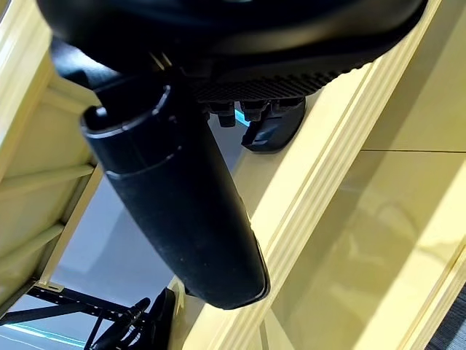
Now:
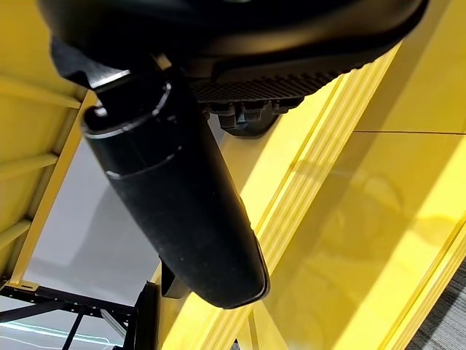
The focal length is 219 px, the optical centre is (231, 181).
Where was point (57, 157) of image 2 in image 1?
[93, 168]
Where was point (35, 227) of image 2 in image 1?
[67, 231]
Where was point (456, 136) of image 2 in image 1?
[461, 155]
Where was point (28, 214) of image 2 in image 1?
[62, 218]
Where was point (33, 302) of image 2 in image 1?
[56, 303]
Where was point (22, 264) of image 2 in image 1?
[51, 266]
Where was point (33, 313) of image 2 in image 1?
[56, 313]
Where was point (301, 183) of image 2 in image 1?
[313, 195]
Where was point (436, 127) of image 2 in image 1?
[441, 149]
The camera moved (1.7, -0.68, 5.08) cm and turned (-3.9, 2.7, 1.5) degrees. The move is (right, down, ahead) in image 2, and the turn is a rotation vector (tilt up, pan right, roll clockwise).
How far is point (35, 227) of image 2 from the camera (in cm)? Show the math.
Same point in image 1: (67, 231)
Lens distortion: small
Without the rotation = (67, 231) rotated by (3.9, -2.7, -1.5) degrees = (54, 222)
Parallax in x = 54 - 35 = 19 px
Pixels from centre = 54 - 231 = -177 px
Depth = (focal length × move right - pixels from centre × move ahead) / parallax = (219 × 1.7 - (-177) × 5.08) / 19 = (372.3 - (-899.16)) / 19 = 1271.46 / 19 = 66.9 cm
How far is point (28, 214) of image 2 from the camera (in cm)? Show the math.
Same point in image 1: (62, 218)
Lens distortion: small
Without the rotation = (62, 218) rotated by (3.9, -2.7, -1.5) degrees = (48, 209)
Parallax in x = 48 - 28 = 20 px
Pixels from centre = 48 - 231 = -183 px
Depth = (focal length × move right - pixels from centre × move ahead) / parallax = (219 × 1.7 - (-183) × 5.08) / 20 = (372.3 - (-929.64)) / 20 = 1301.94 / 20 = 65.1 cm
